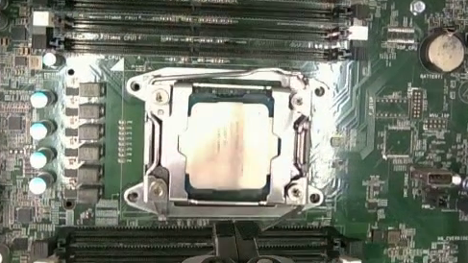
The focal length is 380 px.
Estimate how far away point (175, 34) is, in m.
0.190
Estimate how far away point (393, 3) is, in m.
0.201
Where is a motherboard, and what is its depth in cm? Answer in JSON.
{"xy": [102, 107], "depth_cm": 18.9}
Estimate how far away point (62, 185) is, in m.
0.190
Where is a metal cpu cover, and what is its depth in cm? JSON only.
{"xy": [228, 131], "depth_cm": 18.8}
